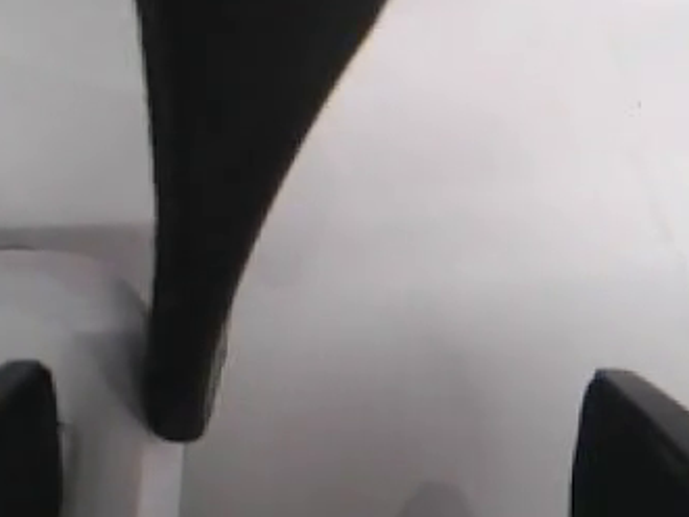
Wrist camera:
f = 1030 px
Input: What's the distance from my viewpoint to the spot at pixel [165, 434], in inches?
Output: 4.8 in
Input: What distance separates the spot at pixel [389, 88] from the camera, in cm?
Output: 16.4 cm
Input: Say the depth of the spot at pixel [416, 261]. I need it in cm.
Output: 15.5 cm
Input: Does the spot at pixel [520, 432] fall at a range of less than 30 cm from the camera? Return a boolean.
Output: true
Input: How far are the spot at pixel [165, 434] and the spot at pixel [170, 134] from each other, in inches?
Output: 1.6 in
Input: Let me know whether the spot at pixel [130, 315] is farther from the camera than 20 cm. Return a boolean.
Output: false
